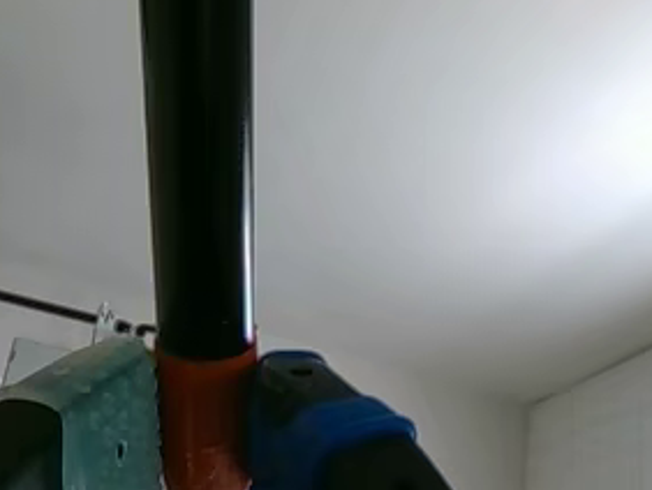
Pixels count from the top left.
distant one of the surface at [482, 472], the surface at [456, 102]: surface at [482, 472]
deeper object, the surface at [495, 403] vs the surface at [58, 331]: surface at [495, 403]
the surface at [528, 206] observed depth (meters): 2.07
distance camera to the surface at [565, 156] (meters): 1.89
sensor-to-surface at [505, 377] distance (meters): 2.97
